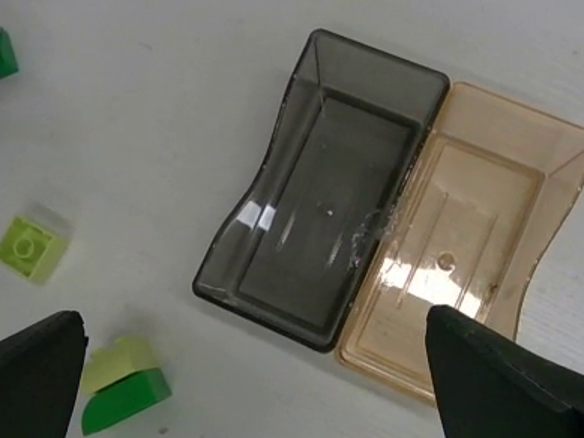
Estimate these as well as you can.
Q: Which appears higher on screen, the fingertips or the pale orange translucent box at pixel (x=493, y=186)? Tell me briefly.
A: The pale orange translucent box at pixel (x=493, y=186) is higher in the 2D image.
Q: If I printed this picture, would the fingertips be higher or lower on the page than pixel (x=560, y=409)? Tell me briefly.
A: In the picture, the fingertips appear higher than pixel (x=560, y=409).
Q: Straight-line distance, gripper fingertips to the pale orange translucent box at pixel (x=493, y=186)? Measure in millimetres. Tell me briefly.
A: Around 262 mm to the pale orange translucent box.
